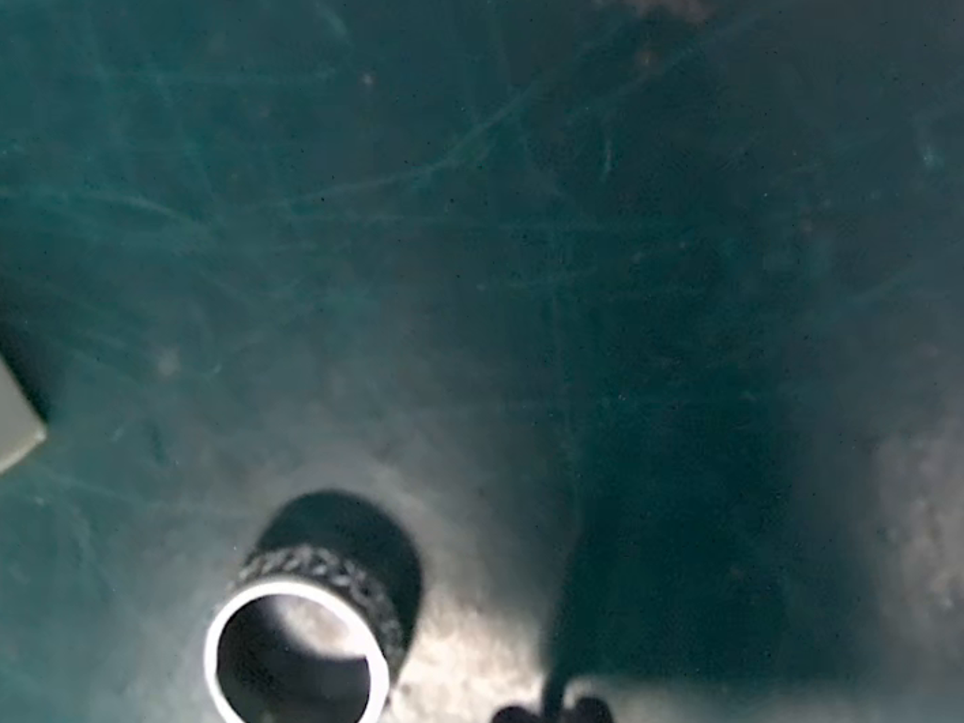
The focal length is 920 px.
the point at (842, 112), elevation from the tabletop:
0.0 centimetres.
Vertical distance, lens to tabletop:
9.6 centimetres.
